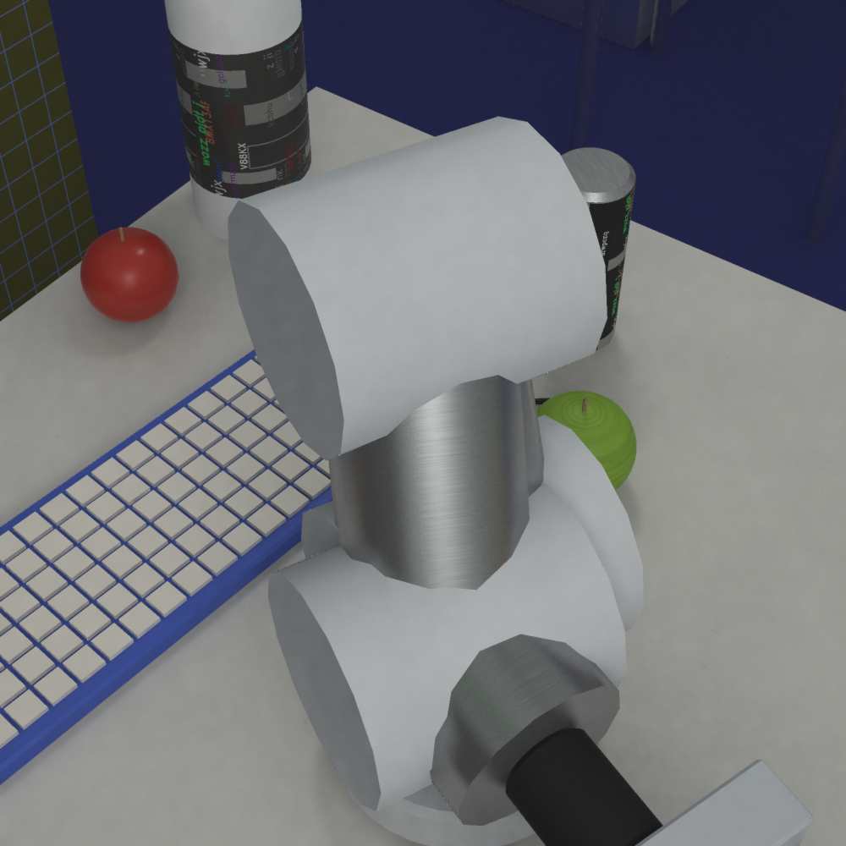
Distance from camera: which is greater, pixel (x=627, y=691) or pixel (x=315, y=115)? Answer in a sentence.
Pixel (x=315, y=115) is the more distant one.
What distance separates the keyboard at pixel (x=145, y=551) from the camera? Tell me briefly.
80.3 centimetres from the camera.
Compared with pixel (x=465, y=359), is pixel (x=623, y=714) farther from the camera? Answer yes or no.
yes
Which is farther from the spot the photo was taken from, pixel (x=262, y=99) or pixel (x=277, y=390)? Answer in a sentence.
The farther one is pixel (x=262, y=99).
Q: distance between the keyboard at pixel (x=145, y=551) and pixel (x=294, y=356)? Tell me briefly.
28.5 centimetres or so.
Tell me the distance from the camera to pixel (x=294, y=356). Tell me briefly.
About 55.8 centimetres.
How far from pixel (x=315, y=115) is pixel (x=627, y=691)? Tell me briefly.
Close to 56.4 centimetres.
